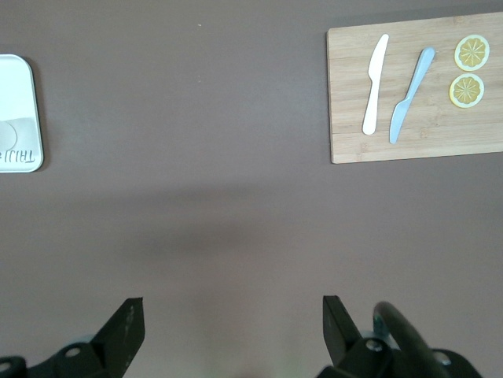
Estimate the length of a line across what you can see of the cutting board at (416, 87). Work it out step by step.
Actual size ≈ 24.0 cm
Edges: (412, 21), (422, 157)
Size in pixels = sqrt((422 - 412)^2 + (157 - 21)^2) = 136 px
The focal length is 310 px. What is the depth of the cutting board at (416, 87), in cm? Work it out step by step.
Distance from the camera = focal length * actual size / size in pixels = 310 * 24.0 / 136 = 54.7 cm
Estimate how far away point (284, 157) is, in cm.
58.3
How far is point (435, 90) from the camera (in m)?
0.55
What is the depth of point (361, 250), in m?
0.61
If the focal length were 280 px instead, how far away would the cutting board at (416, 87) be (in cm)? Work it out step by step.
Distance from the camera = focal length * actual size / size in pixels = 280 * 24.0 / 136 = 49.4 cm
